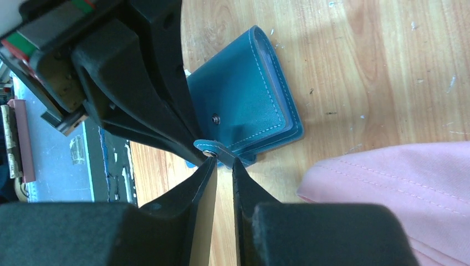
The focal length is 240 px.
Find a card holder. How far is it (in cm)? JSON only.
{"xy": [247, 113], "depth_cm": 15.6}
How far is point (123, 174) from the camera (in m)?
0.309
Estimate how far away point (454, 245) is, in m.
0.103
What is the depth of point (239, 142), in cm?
16.3
